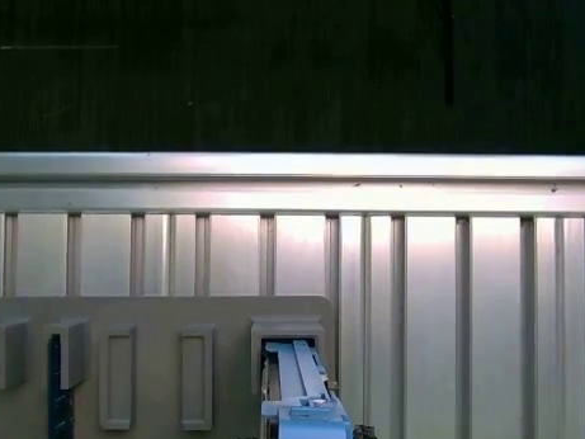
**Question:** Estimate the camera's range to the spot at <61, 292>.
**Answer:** approx. 297 mm

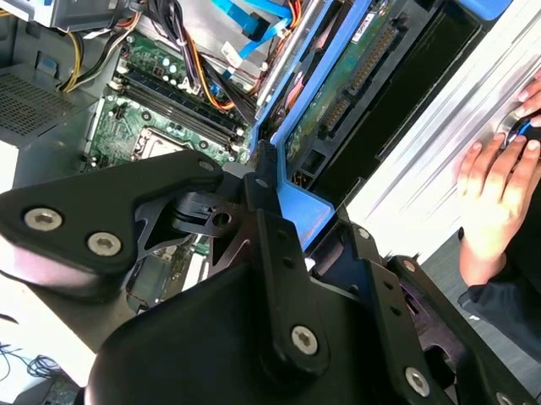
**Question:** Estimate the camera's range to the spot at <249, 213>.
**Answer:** approx. 101 mm

